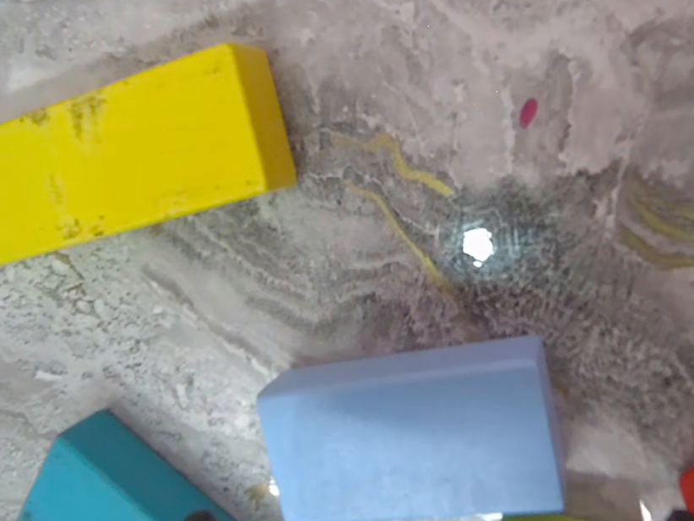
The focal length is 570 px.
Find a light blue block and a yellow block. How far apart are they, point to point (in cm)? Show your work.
Light blue block: at (418, 434), depth ≈ 11.3 cm
Yellow block: at (165, 145), depth ≈ 11.8 cm
Offset across the image ≈ 7.5 cm
Depth offset = 11.8 - 11.3 = 0.5 cm
Straight-line distance = √(offset across the image² + depth offset²) = √(7.5² + 0.5²) = 7.5 cm
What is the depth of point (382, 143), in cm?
12.2
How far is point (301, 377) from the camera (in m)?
0.12
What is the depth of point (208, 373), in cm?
14.0
